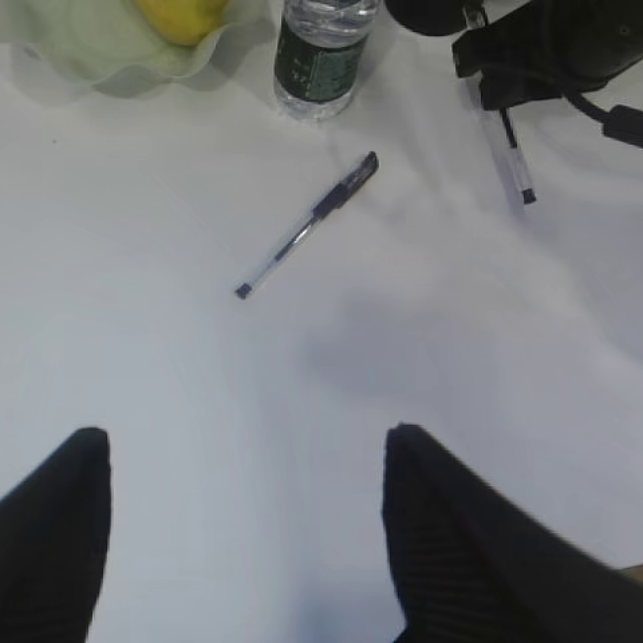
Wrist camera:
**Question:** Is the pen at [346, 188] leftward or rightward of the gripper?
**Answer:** right

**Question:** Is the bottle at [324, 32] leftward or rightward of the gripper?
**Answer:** right

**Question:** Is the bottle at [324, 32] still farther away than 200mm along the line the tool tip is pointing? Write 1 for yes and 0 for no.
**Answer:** 1

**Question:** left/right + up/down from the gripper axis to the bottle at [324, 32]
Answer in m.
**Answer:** right by 0.052m; up by 0.080m

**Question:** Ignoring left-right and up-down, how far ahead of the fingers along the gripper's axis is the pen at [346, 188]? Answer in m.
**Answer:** 0.369m

